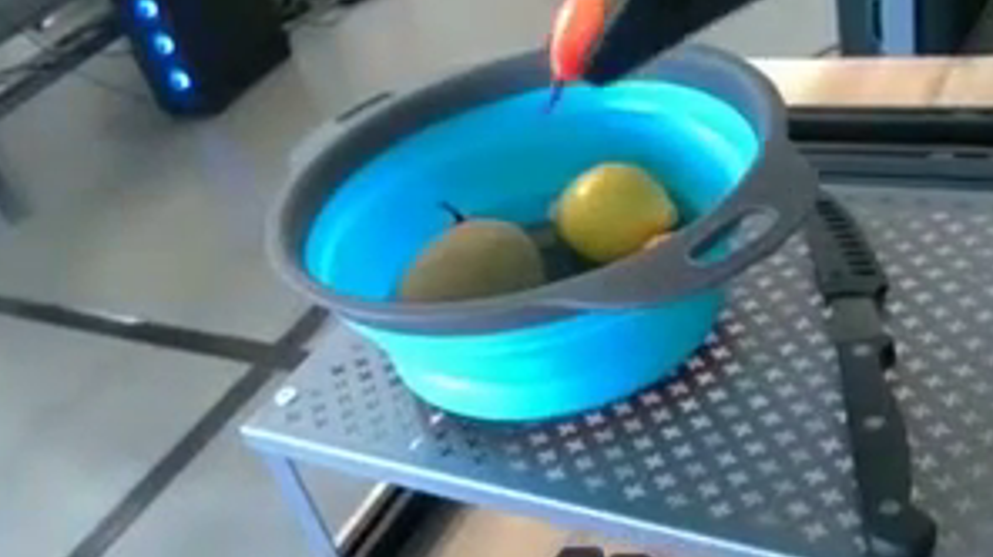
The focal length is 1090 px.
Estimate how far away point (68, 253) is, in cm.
309.8
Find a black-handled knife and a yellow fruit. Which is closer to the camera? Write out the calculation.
Black-handled knife: pixel (867, 400), depth ≈ 36.8 cm
Yellow fruit: pixel (615, 209), depth ≈ 45.1 cm
Compare the depths: 36.8 < 45.1
Closer to the camera: black-handled knife
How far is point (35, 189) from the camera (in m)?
3.549
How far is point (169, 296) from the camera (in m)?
2.741
